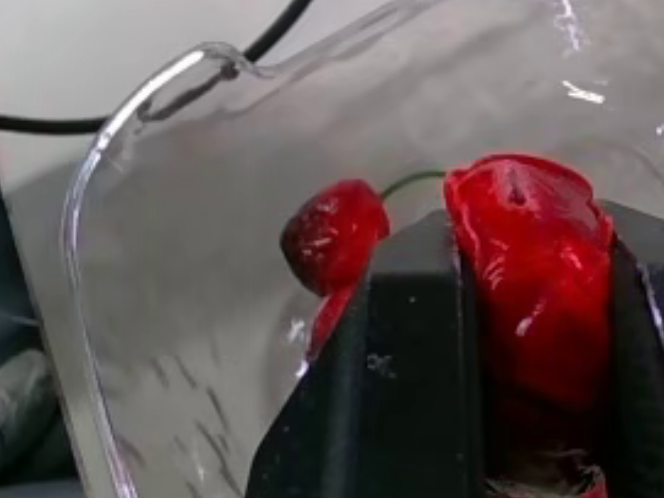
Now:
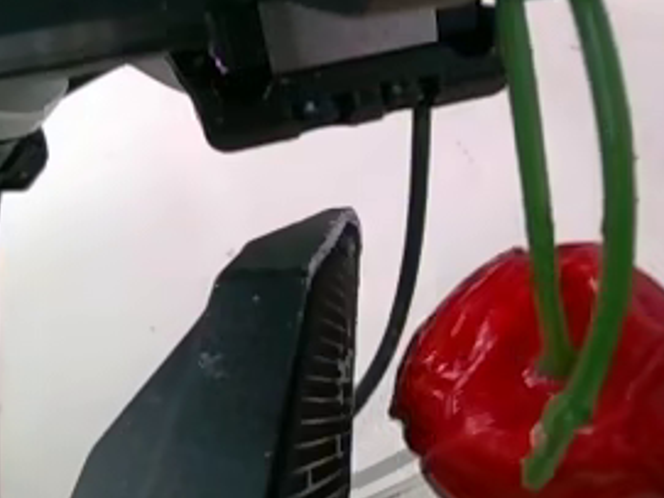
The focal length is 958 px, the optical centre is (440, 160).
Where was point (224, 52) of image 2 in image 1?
moved
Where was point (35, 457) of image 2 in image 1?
[14, 95]
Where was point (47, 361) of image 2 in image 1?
[7, 14]
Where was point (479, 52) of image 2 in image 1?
out of view
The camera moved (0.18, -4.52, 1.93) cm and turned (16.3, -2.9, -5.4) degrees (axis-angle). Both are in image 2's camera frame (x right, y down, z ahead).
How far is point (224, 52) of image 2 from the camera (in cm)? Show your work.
In image 1: it moved, so can't triangulate
Depth ~ 10.5 cm
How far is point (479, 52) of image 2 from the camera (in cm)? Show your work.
In image 1: out of view, so can't triangulate
Depth ~ 12.0 cm
